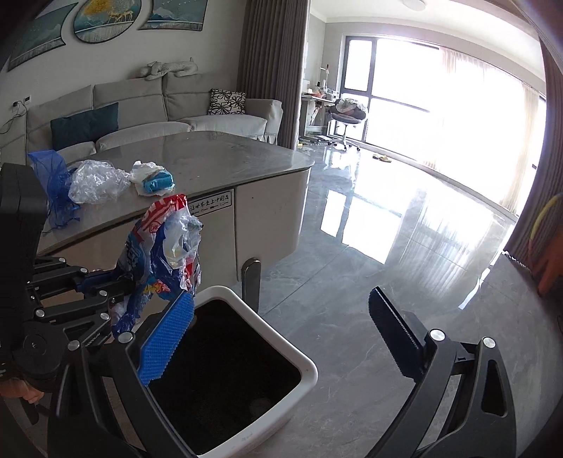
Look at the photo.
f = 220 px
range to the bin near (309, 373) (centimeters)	20
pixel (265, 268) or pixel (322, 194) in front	pixel (265, 268)
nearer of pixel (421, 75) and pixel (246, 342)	pixel (246, 342)
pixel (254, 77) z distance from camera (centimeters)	202
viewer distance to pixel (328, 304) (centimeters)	63
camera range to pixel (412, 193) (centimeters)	173
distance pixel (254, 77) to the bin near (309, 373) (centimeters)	268
